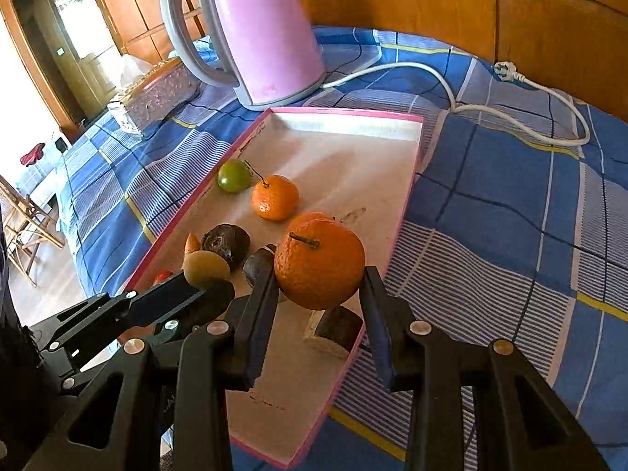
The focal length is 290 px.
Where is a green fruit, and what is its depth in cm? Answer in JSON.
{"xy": [235, 176], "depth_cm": 26.5}
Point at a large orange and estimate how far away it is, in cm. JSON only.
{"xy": [320, 259], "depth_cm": 10.4}
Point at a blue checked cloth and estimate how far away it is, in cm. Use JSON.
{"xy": [472, 263], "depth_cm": 18.5}
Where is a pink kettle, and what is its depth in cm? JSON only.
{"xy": [258, 27], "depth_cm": 30.3}
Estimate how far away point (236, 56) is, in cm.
32.7
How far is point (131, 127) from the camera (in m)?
0.45
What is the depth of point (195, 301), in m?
0.13
